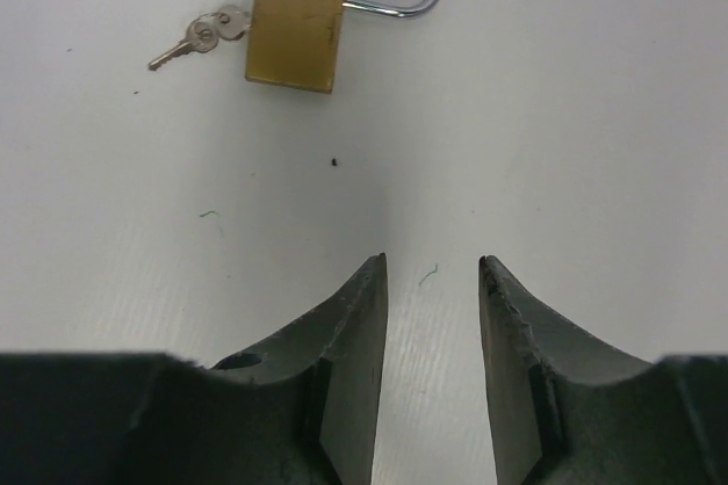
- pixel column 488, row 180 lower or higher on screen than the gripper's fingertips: higher
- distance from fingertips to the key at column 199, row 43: 23.2 cm
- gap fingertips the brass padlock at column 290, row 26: 20.6 cm
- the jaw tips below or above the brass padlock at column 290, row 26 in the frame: below
